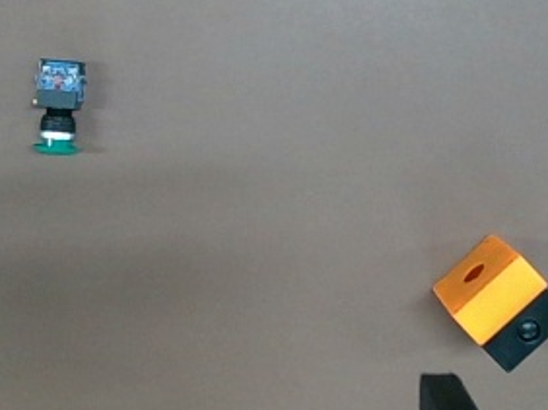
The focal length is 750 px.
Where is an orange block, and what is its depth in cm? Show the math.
Location: (492, 282)
Edge pixels: (454, 319), (522, 257)
Span in the image = √((522 - 454)² + (319 - 257)²) = 92 px
Real span ≈ 7.1 cm
Distance from the camera = focal length · real span / span in the image = 750 · 7.1 / 92 = 57.9 cm
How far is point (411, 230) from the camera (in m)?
0.652
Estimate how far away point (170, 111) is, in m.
0.646
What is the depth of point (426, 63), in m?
0.640
